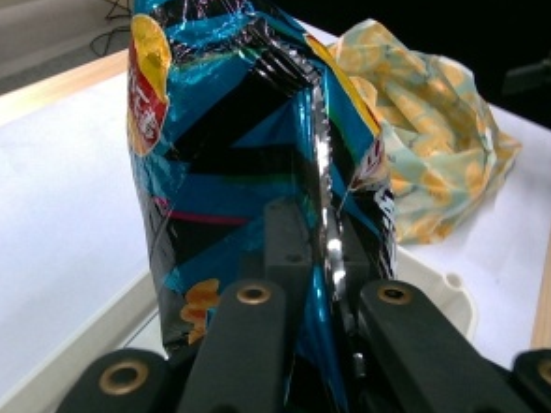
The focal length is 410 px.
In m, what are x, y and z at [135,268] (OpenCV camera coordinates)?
(-0.108, 0.048, 0.309)

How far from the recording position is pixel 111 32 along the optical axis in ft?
5.962

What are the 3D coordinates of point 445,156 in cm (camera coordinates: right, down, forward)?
(15.3, -4.6, 37.0)

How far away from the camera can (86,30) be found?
1756mm

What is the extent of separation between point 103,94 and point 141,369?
1.481ft

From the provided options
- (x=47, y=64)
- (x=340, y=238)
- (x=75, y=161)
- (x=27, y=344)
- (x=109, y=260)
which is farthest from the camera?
(x=47, y=64)

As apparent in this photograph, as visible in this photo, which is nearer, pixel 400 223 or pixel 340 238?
pixel 340 238

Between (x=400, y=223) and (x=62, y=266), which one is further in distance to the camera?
(x=400, y=223)

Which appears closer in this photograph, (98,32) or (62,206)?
(62,206)

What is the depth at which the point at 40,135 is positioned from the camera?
383mm

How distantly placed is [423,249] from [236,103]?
1.054 ft

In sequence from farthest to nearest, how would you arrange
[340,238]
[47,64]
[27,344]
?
[47,64] > [27,344] > [340,238]

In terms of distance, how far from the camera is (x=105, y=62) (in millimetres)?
517

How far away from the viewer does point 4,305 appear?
26.8 cm

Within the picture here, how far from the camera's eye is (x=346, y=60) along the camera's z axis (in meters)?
0.492

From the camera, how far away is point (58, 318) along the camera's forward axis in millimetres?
270

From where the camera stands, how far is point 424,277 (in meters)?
0.320

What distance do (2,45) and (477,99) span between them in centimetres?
177.2

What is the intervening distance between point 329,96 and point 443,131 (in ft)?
1.213

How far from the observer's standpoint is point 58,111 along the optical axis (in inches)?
16.19

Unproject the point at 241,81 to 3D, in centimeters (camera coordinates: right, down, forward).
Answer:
(-0.9, -3.2, 10.2)

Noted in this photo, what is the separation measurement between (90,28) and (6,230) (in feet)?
5.862

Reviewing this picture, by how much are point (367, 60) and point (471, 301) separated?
316mm
